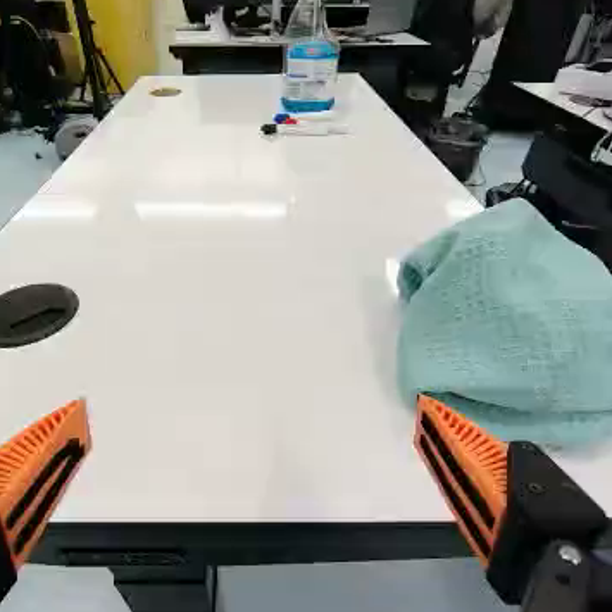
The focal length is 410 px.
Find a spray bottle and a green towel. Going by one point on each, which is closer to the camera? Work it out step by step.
Spray bottle: at (311, 42), depth ≈ 77.7 cm
Green towel: at (521, 323), depth ≈ 26.9 cm
Comparison: 26.9 < 77.7
Closer: green towel
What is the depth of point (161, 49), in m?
4.672
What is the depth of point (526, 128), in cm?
324.3
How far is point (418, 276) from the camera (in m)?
0.342
